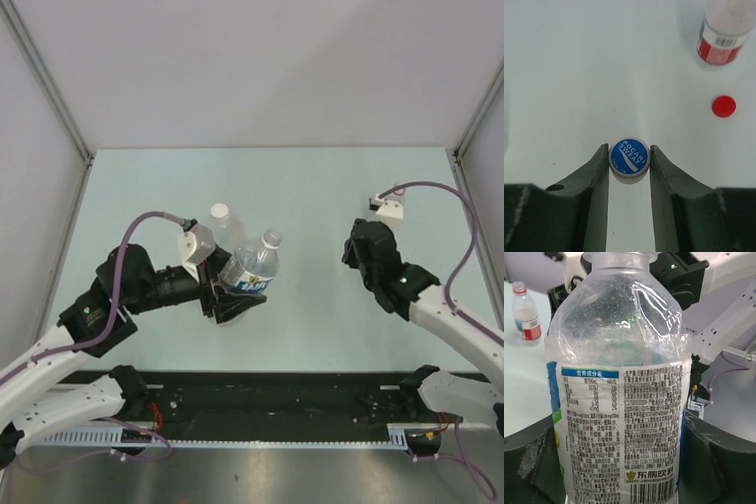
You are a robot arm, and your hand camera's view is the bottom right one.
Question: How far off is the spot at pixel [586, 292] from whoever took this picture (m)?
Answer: approximately 0.087 m

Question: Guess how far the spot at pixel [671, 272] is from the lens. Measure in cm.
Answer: approximately 27.6 cm

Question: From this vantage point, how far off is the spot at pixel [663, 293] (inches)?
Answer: approximately 3.5 in

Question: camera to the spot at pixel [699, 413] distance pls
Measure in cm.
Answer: approximately 56.9 cm

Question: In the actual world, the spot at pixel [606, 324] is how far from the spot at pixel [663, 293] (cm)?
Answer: approximately 3.1 cm

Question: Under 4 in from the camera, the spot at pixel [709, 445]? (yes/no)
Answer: yes

